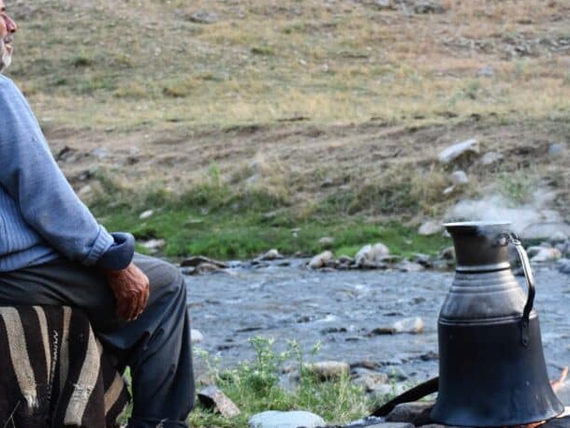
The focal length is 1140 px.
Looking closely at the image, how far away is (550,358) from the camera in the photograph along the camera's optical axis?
715 cm

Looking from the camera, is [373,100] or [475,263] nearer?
[475,263]

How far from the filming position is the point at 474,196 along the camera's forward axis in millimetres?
11846

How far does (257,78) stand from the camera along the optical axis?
21827 millimetres

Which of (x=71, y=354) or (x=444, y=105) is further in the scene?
(x=444, y=105)

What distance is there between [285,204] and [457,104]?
4.74 meters

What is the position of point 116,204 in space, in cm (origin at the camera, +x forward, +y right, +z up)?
(1431, -211, 12)

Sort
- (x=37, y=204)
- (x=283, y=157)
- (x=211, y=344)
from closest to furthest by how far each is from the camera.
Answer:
(x=37, y=204)
(x=211, y=344)
(x=283, y=157)

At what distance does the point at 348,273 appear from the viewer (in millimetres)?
11060

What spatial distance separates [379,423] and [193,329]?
4.83 metres

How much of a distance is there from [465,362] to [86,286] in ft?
4.24

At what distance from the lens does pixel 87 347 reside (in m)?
3.76

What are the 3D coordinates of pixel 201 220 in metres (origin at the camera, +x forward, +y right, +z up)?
(13.23, -0.96, -0.08)

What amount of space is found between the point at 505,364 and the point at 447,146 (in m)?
9.50

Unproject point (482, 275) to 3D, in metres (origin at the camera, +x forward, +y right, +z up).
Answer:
(3.88, 0.67, -0.21)

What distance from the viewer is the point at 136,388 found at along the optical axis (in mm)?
4045

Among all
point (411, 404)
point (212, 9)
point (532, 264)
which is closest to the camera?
point (411, 404)

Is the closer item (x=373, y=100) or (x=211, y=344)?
(x=211, y=344)

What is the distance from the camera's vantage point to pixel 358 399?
18.2ft

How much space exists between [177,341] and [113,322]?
0.86 ft

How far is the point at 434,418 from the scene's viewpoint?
396 cm

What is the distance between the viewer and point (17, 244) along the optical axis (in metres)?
3.64

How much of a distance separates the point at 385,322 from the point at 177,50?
16022 mm
